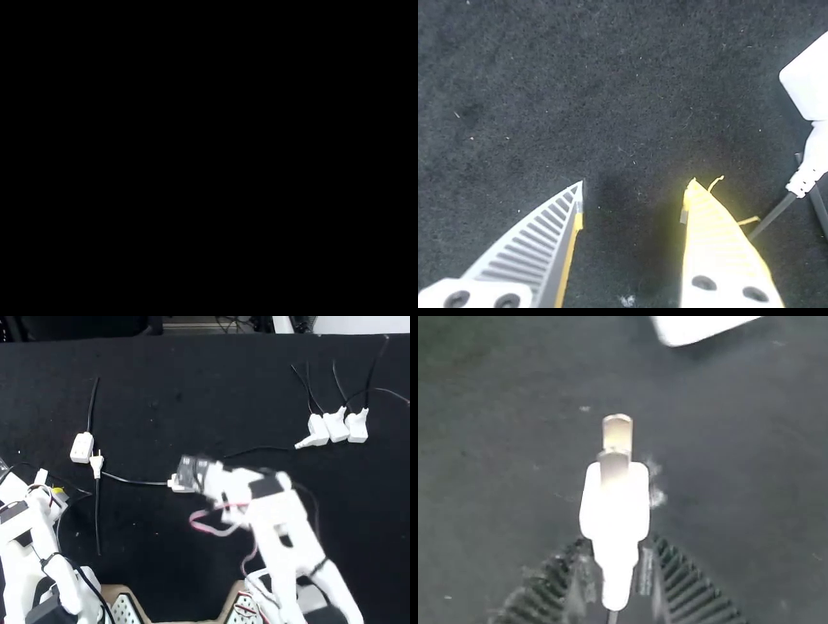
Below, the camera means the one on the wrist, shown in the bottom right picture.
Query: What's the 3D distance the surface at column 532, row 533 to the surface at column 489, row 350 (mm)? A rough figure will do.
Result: About 63 mm.
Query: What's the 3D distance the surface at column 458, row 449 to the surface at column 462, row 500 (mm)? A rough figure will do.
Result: About 18 mm.
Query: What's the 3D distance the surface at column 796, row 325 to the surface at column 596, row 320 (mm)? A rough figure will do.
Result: About 69 mm.
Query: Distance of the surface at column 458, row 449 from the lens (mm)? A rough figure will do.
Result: About 147 mm.
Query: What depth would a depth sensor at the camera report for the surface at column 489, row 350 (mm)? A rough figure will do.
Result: About 139 mm.
